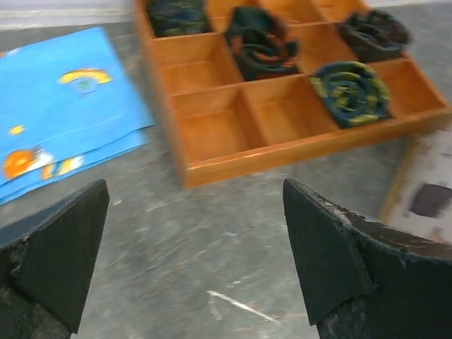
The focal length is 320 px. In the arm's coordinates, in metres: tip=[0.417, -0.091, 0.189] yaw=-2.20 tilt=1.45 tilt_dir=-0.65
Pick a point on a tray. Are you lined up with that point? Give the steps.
Tray: pixel (232, 127)
Spot straight below the gripper: (173, 264)
Offset right in the picture ≈ 0.065 m
Offset up in the picture ≈ 0.156 m
Picture right, in the arm's axes = (cos(yaw), sin(yaw)) = (cos(-2.20), sin(-2.20)) = (-0.589, -0.808)
Picture up, in the arm's axes = (-sin(yaw), cos(yaw)) = (0.808, -0.589)
Move = offset right · picture right + offset up · picture up = 0.065 · (-0.589, -0.808) + 0.156 · (0.808, -0.589) = (0.088, -0.144) m
Goal = tip + move = (0.417, -0.091) + (0.088, -0.144) = (0.505, -0.235) m
Length of the move = √(0.088² + (-0.144)²) = 0.169 m
Lined up (within 0.02 m)? 0.169 ≥ 0.02, so no
